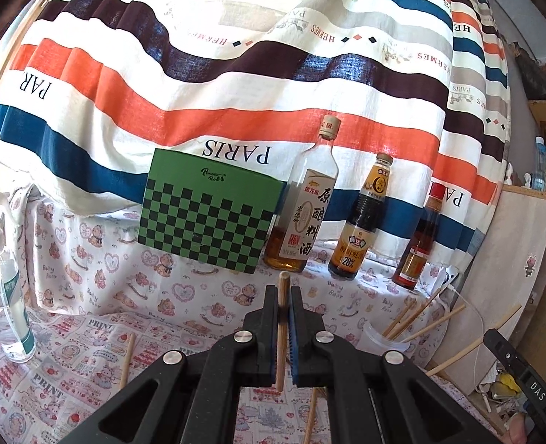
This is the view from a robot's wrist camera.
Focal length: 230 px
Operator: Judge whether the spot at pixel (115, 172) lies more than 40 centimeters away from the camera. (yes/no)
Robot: no
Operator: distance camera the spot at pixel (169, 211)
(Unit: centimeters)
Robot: 27.4 centimeters
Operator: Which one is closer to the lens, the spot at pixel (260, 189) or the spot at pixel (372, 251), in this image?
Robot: the spot at pixel (260, 189)
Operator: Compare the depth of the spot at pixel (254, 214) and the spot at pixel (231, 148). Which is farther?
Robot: the spot at pixel (231, 148)
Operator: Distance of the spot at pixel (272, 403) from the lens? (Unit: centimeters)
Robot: 24.0 centimeters
